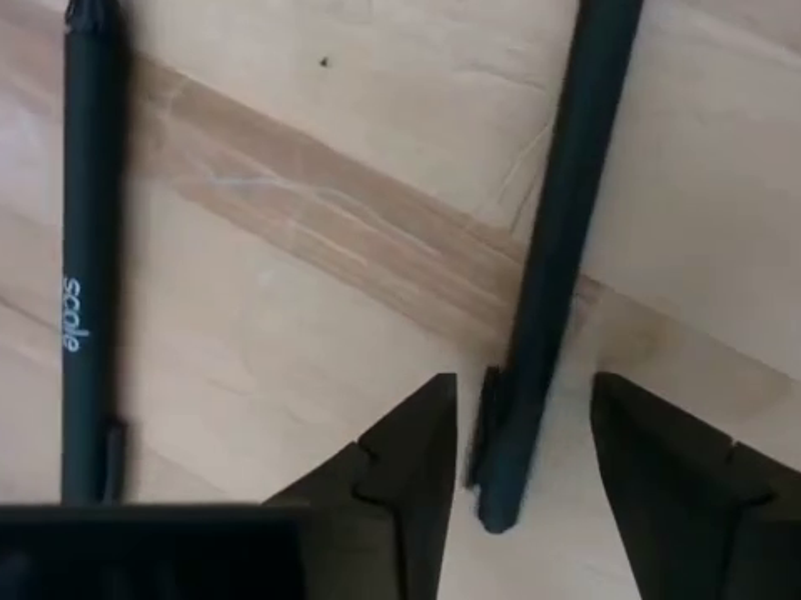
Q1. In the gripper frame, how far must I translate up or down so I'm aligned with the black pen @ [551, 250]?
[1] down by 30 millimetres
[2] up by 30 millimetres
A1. 2

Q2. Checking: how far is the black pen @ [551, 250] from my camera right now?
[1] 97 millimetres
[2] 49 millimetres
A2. 1

